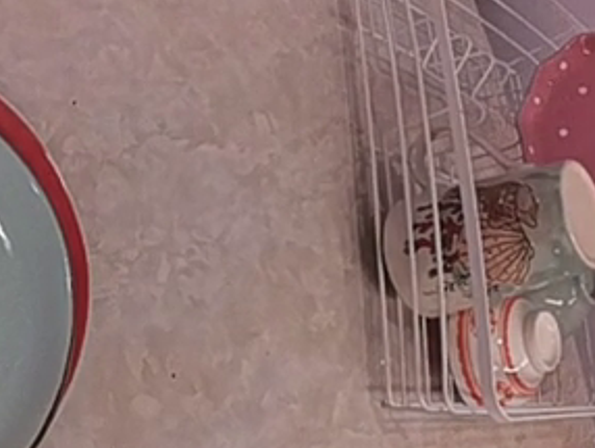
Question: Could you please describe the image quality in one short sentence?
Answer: The image is somewhat soft and grainy, with fairly dim lighting.

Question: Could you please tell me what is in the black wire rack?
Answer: The rack is white; it holds dishes.

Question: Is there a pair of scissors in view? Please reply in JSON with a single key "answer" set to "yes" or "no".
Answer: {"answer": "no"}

Question: Estimate the distance from the camera to the mug near (498, 232).
Answer: approximately 46.0 centimeters

Question: The rack near (404, 55) is how far from the camera?
Answer: approximately 67.0 centimeters

Question: Can you tell how far the point at (356, 238) is from the camera?
Answer: approximately 55.0 centimeters

Question: distance between the rack near (404, 55) and the mug near (498, 232)?
Answer: approximately 26.7 centimeters

